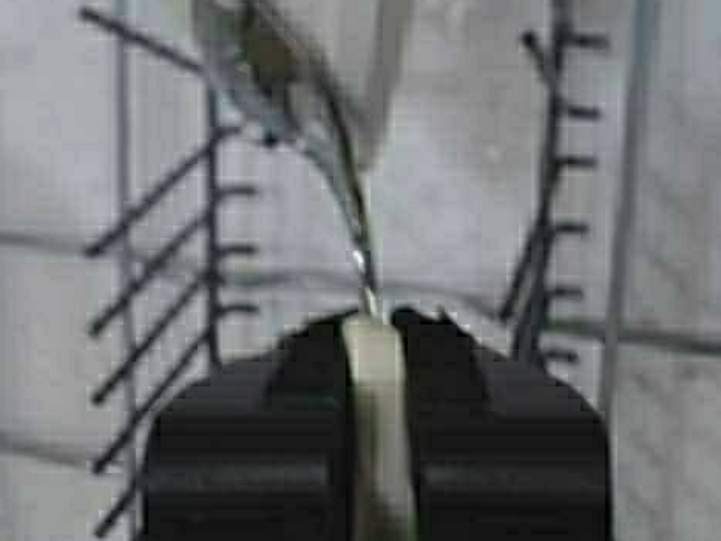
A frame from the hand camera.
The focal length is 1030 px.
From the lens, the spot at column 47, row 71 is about 34 centimeters away.
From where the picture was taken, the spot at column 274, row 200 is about 32 centimeters away.
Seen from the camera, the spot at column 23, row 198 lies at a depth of 35 centimeters.
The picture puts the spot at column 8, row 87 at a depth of 34 centimeters.
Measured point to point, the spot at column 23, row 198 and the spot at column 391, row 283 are 13 centimeters apart.
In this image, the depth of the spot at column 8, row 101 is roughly 34 centimeters.
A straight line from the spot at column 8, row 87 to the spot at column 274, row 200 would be 10 centimeters long.
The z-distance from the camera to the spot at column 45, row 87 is 34 centimeters.
